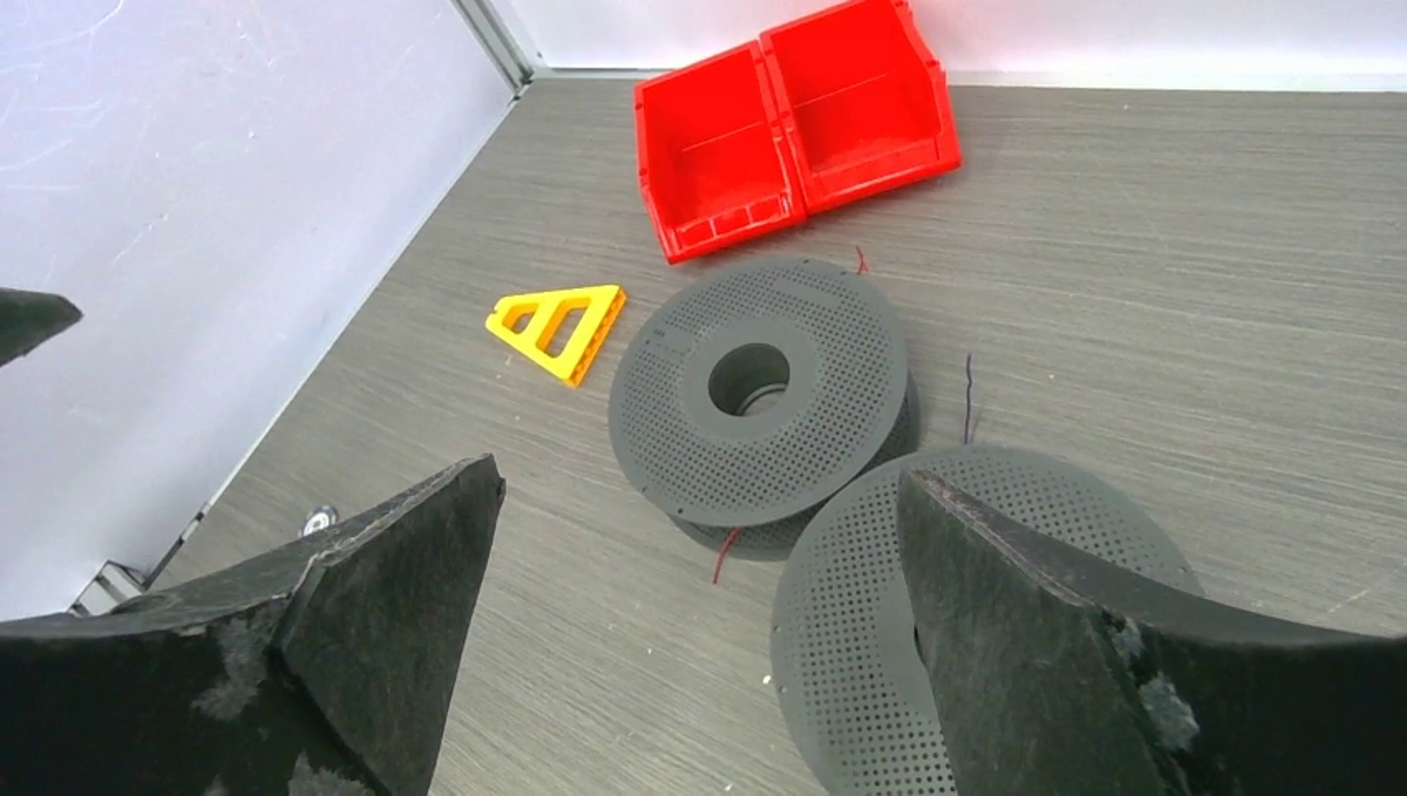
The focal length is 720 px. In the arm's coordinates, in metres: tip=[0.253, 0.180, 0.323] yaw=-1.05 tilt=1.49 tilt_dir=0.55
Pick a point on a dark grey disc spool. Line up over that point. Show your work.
Dark grey disc spool: at (745, 360)
Where the gripper would land: (889, 710)
Error right in the picture ≈ -0.065 m
Error up in the picture ≈ 0.226 m
Picture right, in the arm's axes = (cos(yaw), sin(yaw)) = (cos(-1.05), sin(-1.05)) = (0.498, -0.867)
Picture up, in the arm's axes = (-sin(yaw), cos(yaw)) = (0.867, 0.498)
Move = error right × picture right + error up × picture up = -0.065 × (0.498, -0.867) + 0.226 × (0.867, 0.498) = (0.164, 0.169) m
Target = tip + move = (0.253, 0.180) + (0.164, 0.169) = (0.417, 0.349) m
Length of the move = √(0.164² + 0.169²) = 0.235 m
Already lined up (within 0.02 m)? 0.235 ≥ 0.02, so no
